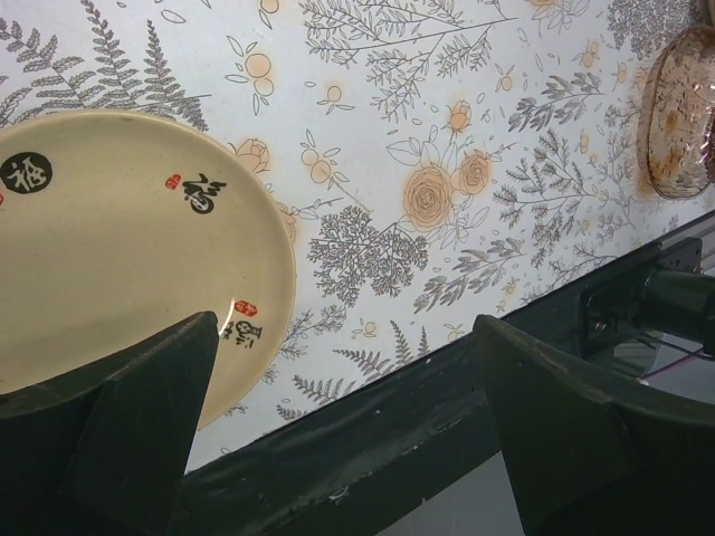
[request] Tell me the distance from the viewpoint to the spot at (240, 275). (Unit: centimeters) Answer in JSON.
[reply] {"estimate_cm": 22.7}
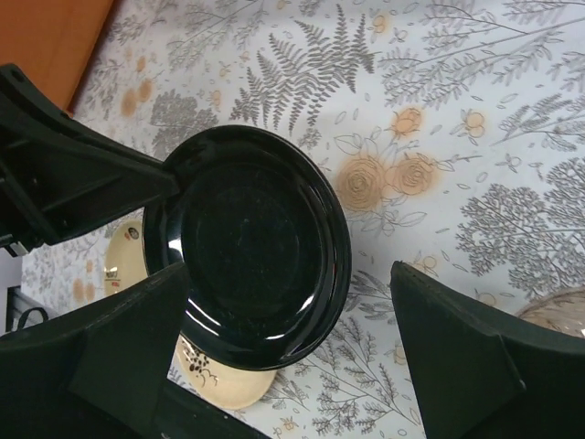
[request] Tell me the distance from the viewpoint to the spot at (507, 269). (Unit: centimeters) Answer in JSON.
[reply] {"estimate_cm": 21.8}
